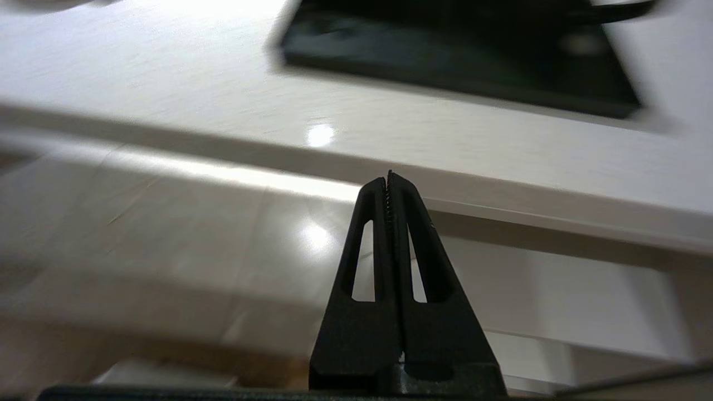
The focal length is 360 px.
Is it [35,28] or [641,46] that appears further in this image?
[641,46]

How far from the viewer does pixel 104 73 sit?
0.316 m

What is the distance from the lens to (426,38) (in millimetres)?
356

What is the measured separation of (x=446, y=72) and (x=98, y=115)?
302 mm

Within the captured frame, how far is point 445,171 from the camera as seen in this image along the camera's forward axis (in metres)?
0.284

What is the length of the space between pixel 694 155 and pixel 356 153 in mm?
295

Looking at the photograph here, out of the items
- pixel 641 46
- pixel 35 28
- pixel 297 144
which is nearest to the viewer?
pixel 297 144

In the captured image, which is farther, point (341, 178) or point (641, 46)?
point (641, 46)

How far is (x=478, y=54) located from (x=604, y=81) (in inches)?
4.68

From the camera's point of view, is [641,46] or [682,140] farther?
[641,46]

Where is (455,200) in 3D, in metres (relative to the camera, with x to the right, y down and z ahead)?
(0.084, -0.004, 0.306)

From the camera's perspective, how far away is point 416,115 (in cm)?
31.3

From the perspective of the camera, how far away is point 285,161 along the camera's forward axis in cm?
29.7

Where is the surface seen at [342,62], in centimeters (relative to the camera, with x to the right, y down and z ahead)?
(-1.4, -13.0, 32.9)

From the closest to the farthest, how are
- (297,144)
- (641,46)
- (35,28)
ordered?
1. (297,144)
2. (35,28)
3. (641,46)

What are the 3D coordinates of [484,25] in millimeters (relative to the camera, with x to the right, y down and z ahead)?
(131, -185, 368)

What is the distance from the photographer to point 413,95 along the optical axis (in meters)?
0.326

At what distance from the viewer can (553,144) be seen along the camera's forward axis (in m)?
0.303

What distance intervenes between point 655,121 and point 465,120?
0.182 meters

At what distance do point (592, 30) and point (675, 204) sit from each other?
20.1 centimetres

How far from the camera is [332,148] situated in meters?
0.287

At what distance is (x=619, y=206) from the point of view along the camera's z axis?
0.925ft

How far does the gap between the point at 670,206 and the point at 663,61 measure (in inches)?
7.91
